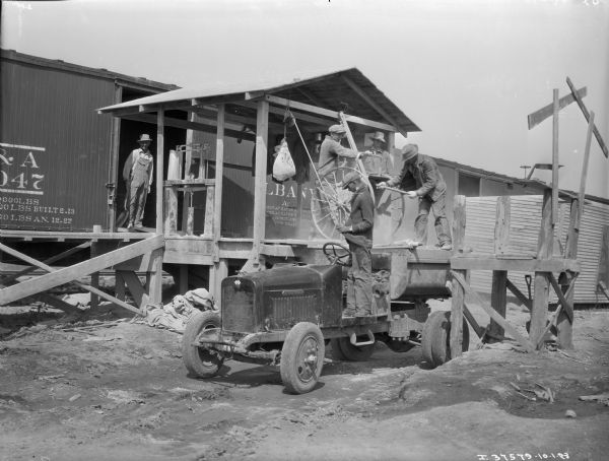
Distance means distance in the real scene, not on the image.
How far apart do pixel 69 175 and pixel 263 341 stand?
7.85 metres

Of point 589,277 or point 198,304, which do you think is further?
point 589,277

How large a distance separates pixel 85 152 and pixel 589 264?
13952 mm

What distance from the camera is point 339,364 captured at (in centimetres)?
1012

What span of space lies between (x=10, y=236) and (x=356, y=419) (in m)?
7.57

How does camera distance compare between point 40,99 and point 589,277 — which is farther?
point 589,277

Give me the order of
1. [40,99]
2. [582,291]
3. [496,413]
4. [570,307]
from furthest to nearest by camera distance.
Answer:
[582,291], [40,99], [570,307], [496,413]

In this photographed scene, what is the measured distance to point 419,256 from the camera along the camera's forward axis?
9.66 m

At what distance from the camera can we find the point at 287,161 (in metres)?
11.9

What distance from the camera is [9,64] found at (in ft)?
41.9

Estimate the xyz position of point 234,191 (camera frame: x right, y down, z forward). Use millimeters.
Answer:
(-1632, -917, 15844)

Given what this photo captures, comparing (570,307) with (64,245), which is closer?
(570,307)

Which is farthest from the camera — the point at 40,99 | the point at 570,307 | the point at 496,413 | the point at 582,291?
the point at 582,291

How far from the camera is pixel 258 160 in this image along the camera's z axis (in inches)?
452

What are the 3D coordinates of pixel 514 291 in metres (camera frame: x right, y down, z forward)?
(3.06, 0.90, 9.86)

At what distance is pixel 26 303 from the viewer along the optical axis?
13.1 m

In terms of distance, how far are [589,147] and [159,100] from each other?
7.54 meters

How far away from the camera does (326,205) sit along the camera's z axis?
45.0 feet

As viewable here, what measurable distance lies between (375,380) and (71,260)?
909 centimetres

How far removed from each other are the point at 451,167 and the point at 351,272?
14749 millimetres

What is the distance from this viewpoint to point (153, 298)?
12477 millimetres

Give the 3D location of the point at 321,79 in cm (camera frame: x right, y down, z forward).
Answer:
(30, -274, 1227)

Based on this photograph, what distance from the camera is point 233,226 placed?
15.7m
